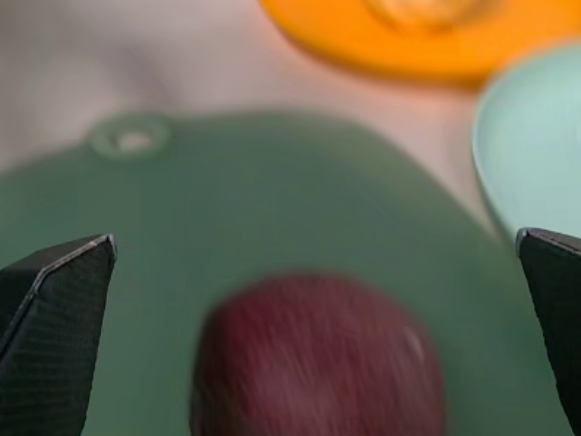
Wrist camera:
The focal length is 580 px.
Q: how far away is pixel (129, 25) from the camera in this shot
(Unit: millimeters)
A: 330
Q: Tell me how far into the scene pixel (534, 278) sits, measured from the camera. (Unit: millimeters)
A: 97
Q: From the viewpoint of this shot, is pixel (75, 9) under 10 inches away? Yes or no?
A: No
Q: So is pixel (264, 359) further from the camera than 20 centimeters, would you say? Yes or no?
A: No
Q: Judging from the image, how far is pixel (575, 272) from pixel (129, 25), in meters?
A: 0.305
